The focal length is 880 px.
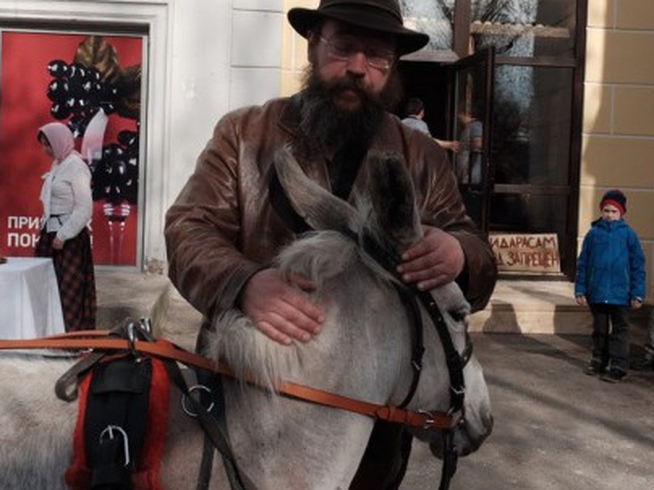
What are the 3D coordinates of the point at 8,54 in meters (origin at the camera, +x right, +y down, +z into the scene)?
(-3.24, -1.94, 8.82)

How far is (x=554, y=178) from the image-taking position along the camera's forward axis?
9.50 meters

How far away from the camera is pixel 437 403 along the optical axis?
1947 mm

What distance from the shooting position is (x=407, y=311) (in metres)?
1.87

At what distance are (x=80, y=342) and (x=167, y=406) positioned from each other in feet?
0.83

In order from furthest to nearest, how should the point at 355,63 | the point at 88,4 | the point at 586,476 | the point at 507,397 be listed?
the point at 88,4 → the point at 507,397 → the point at 586,476 → the point at 355,63

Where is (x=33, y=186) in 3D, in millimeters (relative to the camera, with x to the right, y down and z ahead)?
(-3003, -595, 8906)

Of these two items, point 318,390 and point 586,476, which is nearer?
point 318,390

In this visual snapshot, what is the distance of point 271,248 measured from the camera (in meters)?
2.31

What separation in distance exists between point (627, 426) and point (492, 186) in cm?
390

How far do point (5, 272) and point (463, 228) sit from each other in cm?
359

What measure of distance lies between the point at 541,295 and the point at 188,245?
23.8ft

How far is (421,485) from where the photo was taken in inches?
189

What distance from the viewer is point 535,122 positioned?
9.51 meters

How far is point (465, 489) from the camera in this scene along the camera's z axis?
4.77 m

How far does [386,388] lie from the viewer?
1.87 metres

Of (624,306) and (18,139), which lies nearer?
(624,306)

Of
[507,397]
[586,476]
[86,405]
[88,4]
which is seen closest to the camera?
[86,405]

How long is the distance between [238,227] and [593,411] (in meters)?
4.61

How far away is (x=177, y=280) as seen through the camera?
6.87 feet

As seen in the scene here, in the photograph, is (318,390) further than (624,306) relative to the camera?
No

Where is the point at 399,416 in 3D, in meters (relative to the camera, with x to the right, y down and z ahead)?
(0.15, 0.36, 1.86)

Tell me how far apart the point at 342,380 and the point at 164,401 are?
0.37 metres
